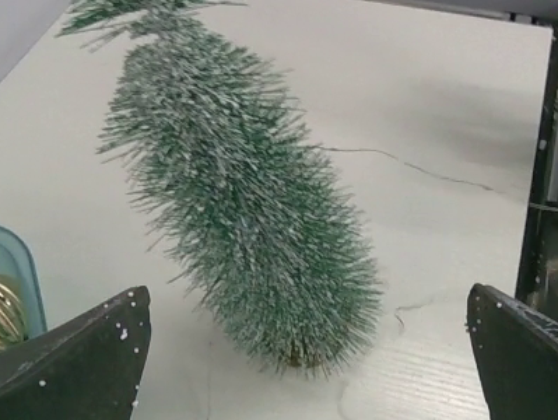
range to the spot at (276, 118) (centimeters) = 28
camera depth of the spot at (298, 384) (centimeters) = 48
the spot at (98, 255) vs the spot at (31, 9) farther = spot at (31, 9)
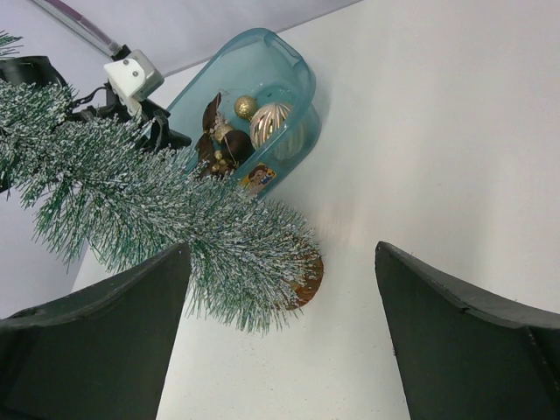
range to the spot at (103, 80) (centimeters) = 80
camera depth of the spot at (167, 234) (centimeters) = 27
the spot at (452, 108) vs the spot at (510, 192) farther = spot at (452, 108)
